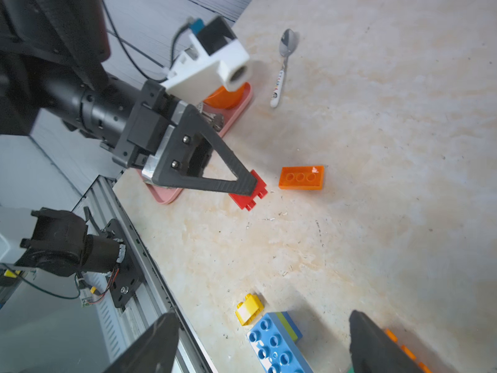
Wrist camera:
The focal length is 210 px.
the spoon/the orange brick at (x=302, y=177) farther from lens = the spoon
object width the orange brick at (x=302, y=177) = 3 cm
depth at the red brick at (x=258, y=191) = 19 cm
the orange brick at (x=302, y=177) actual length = 7 cm
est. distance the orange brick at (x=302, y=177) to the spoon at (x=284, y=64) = 25 cm
